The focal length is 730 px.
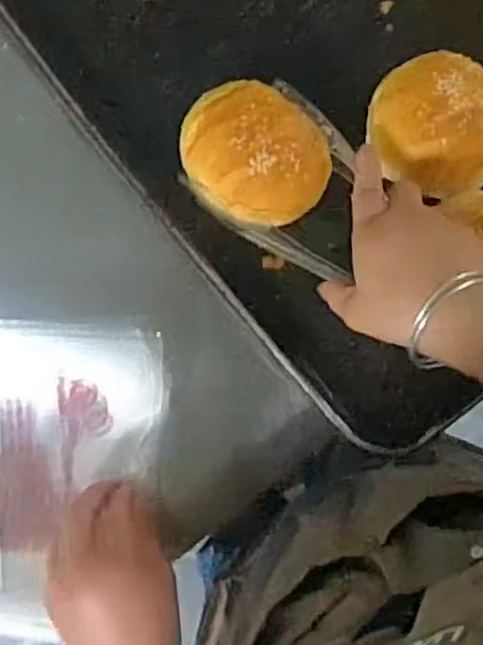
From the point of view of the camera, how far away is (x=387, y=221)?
0.43m

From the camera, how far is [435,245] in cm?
41.9

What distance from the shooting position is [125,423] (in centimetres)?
49.5

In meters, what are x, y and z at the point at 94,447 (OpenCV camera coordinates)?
(-0.094, 0.080, 0.498)

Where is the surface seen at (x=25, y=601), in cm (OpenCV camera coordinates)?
(-13.5, 17.6, 49.7)

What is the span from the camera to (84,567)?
0.45 m

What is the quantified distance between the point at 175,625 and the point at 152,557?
0.04 meters

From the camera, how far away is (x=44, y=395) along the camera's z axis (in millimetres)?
494

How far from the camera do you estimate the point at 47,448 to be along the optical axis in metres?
0.50

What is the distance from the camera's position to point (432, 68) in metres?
0.46

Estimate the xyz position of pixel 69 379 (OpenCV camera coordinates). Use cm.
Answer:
(-11.0, 3.5, 49.3)

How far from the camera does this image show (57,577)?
44.3 cm

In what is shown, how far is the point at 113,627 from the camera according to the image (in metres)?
0.43
